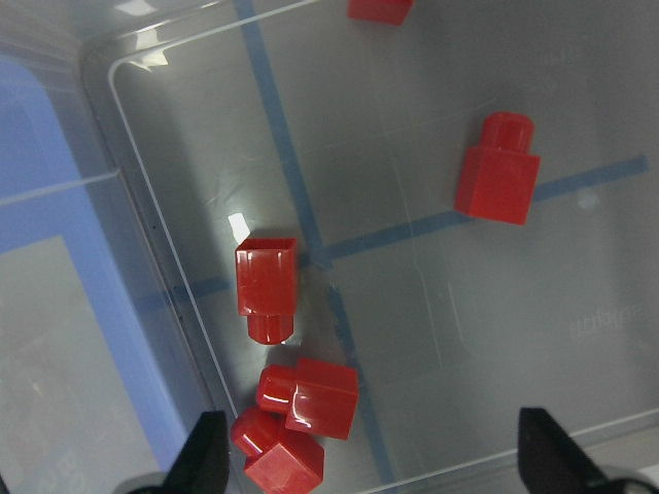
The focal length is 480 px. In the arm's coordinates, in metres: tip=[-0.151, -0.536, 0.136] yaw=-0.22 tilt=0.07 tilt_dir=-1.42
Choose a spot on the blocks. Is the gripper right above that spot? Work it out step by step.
Blocks: pixel (267, 283)
Spot straight below the gripper: (348, 303)
Gap right in the picture ~ -0.045 m
Gap up in the picture ~ 0.024 m
Picture right, in the arm's axes = (cos(yaw), sin(yaw)) = (cos(-0.22), sin(-0.22)) = (0.976, -0.218)
Picture up, in the arm's axes = (-sin(yaw), cos(yaw)) = (0.218, 0.976)
Move = gap right * picture right + gap up * picture up = -0.045 * (0.976, -0.218) + 0.024 * (0.218, 0.976) = (-0.039, 0.033) m
Goal = tip + move = (-0.151, -0.536) + (-0.039, 0.033) = (-0.190, -0.503) m
Length of the move = sqrt((-0.039)**2 + 0.033**2) = 0.051 m
Lined up (within 0.02 m)? 0.051 >= 0.02, so no
